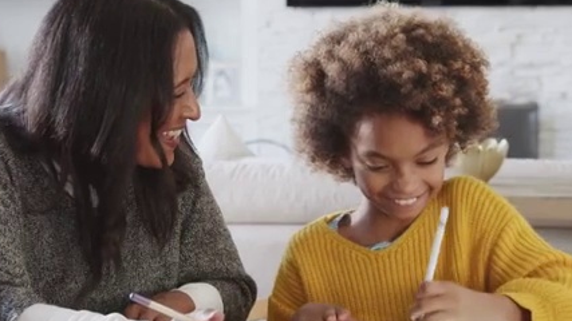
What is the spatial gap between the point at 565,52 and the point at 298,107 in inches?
168

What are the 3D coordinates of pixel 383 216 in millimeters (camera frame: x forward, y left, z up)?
(1785, -133, -75)

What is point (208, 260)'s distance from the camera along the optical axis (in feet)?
5.55

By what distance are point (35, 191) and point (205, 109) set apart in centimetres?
453

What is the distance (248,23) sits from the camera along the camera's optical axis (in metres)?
6.12

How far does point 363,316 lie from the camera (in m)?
1.75

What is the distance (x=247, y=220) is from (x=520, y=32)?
3.13 meters

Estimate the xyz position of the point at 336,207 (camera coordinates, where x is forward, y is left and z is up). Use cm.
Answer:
(298, -12, -11)

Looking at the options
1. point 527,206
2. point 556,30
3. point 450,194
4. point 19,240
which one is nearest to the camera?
point 19,240

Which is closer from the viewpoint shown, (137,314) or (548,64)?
(137,314)

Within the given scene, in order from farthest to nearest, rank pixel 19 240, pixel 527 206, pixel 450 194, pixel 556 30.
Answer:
pixel 556 30 > pixel 527 206 > pixel 450 194 > pixel 19 240

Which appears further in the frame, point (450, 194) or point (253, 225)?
point (253, 225)

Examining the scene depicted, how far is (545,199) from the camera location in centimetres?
302

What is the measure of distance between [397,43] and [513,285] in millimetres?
344

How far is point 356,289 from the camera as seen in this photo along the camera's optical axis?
1.75m

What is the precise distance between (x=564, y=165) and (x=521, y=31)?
2.39 meters

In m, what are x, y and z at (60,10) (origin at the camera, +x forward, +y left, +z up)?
(1.54, 0.26, 0.18)

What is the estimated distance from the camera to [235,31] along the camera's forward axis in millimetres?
6345

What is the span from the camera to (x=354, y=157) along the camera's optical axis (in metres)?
1.74

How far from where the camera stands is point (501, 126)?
18.7 feet

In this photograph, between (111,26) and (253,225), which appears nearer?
(111,26)

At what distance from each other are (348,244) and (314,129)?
0.16 m

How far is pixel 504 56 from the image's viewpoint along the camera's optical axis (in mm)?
5896
